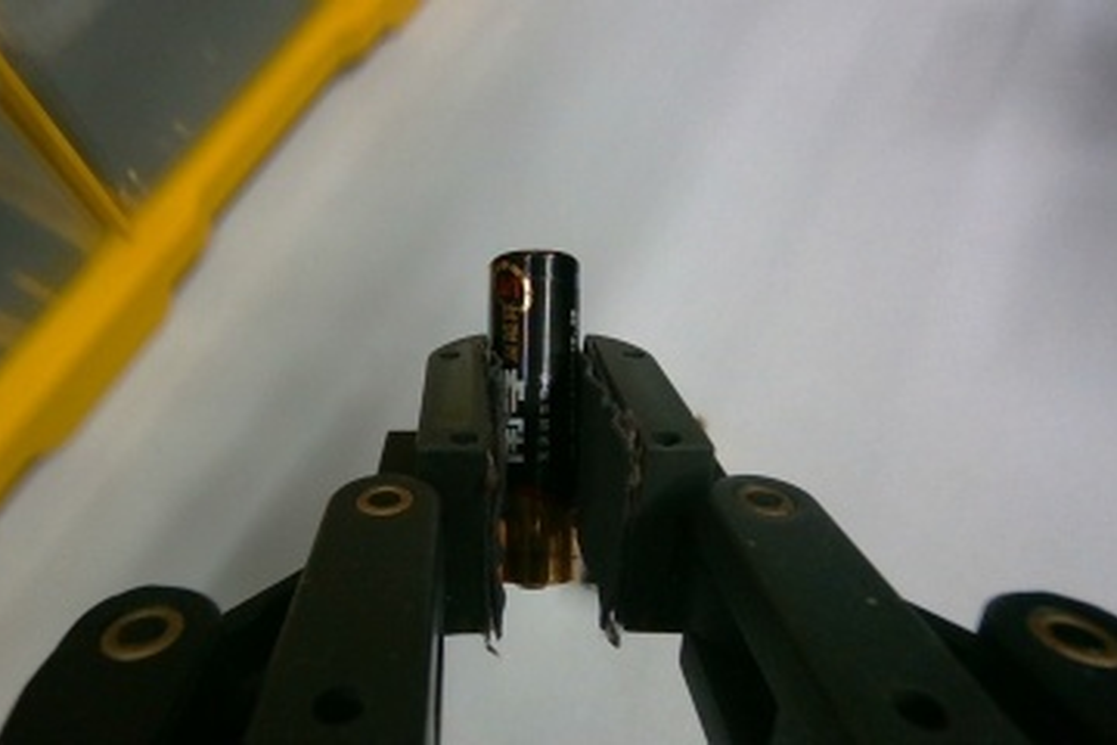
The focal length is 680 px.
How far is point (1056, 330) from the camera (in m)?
0.225
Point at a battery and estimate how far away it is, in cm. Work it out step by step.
Position in the image: (532, 274)
Edges: (535, 252), (535, 585)
Size in the image = 585 - 252 = 333 px
Real size ≈ 4.5 cm
Depth = focal length × real size / size in the image = 680 × 4.5 / 333 = 9.2 cm
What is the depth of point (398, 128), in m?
0.242
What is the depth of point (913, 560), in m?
0.195
